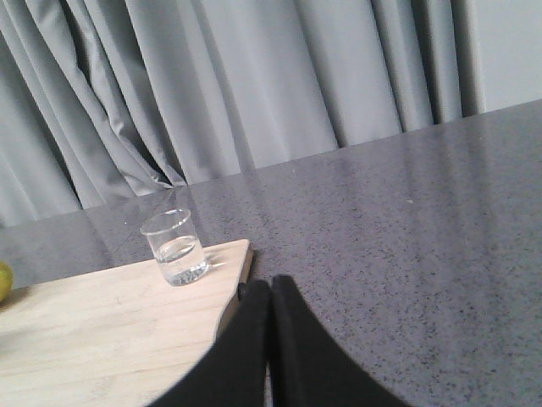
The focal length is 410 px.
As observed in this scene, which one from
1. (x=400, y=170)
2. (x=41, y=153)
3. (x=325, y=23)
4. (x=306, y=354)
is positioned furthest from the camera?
(x=41, y=153)

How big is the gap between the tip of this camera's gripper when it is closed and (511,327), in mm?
217

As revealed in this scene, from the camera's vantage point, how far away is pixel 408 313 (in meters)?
0.30

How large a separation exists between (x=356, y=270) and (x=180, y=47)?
1.719ft

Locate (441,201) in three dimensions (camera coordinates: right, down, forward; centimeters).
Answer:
(17.9, 0.7, 44.5)

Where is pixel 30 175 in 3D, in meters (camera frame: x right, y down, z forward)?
(-0.477, -0.036, 0.821)

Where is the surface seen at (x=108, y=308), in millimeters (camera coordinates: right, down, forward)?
(-157, 108, 397)

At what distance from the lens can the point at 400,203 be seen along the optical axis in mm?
470

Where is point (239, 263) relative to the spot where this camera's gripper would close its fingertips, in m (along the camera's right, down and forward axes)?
(-0.035, 0.035, 0.288)

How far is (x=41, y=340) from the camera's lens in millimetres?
379

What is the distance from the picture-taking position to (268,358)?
8.6cm

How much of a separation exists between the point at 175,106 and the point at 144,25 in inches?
5.33

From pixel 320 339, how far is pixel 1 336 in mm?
436

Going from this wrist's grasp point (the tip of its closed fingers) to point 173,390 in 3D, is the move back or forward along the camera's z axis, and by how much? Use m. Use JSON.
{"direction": "back", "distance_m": 0.051}

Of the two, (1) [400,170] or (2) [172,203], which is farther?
(2) [172,203]

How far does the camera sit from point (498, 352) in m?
0.25

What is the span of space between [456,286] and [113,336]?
0.917ft

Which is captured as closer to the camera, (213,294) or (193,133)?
(213,294)

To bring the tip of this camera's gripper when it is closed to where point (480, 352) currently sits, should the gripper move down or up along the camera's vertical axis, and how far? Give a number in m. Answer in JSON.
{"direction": "down", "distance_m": 0.064}

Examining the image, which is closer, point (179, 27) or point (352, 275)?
point (352, 275)

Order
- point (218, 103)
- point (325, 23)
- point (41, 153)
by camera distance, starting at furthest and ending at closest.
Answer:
point (41, 153)
point (218, 103)
point (325, 23)

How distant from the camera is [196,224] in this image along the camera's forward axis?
589 mm

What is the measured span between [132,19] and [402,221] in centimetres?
54.0

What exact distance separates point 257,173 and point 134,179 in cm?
25.3

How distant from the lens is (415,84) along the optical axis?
685mm

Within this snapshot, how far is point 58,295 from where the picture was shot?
1.484 feet

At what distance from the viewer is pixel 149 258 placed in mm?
524
